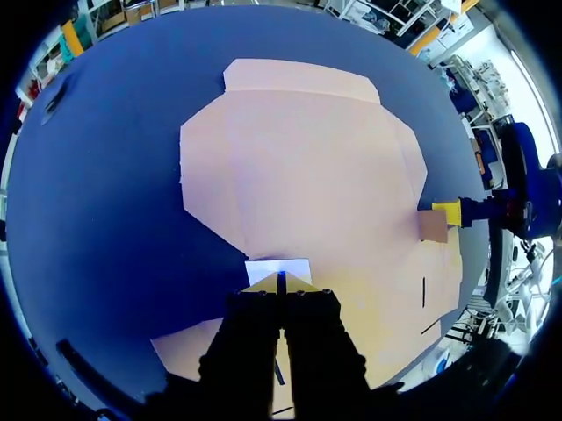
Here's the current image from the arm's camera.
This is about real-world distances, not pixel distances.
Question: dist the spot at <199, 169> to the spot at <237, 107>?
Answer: roughly 6.2 centimeters

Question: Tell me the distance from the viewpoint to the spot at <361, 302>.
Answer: The camera is 13.7 centimeters from the spot at <361, 302>.

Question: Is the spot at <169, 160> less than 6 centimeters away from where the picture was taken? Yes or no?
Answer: No.

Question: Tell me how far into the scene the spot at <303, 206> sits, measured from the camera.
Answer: Its depth is about 13.6 centimeters.

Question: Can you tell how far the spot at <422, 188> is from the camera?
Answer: Approximately 18.0 centimeters.

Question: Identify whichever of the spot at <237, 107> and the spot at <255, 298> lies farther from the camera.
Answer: The spot at <237, 107> is farther.

